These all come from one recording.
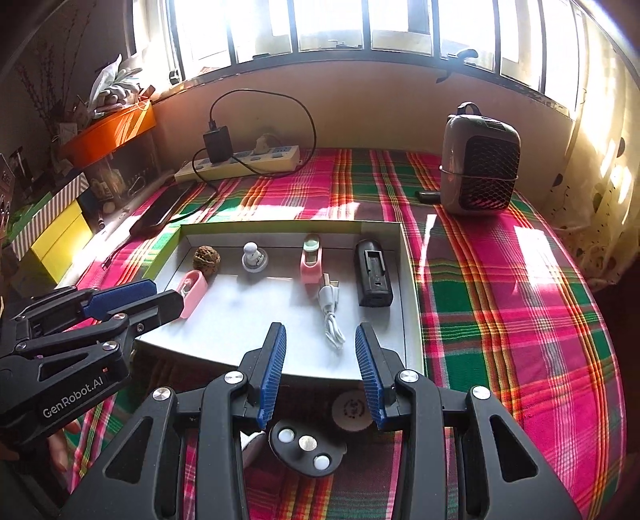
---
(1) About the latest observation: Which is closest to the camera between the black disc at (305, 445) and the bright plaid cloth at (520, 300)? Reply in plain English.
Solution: Should be the black disc.
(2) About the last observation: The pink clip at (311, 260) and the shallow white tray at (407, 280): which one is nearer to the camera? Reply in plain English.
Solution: Pretty sure it's the shallow white tray.
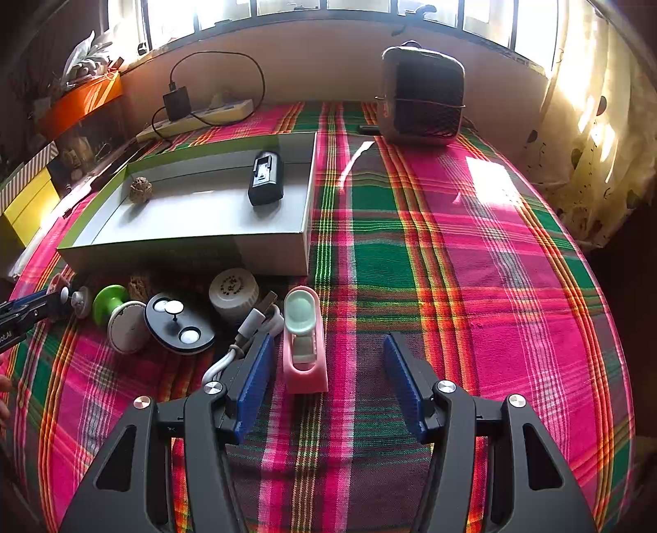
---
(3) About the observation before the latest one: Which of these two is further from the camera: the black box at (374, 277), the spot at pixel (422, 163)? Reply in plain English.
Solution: Farther: the spot at pixel (422, 163)
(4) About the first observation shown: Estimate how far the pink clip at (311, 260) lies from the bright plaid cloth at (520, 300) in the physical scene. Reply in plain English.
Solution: I'd say 0.217 meters.
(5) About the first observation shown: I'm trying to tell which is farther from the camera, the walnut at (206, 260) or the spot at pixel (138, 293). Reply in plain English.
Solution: The walnut at (206, 260) is the more distant one.
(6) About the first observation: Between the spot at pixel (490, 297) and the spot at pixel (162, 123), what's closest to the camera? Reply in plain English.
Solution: The spot at pixel (490, 297) sits closer.
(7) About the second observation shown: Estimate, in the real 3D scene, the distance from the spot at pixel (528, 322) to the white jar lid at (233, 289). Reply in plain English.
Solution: About 0.186 meters, straight-line.
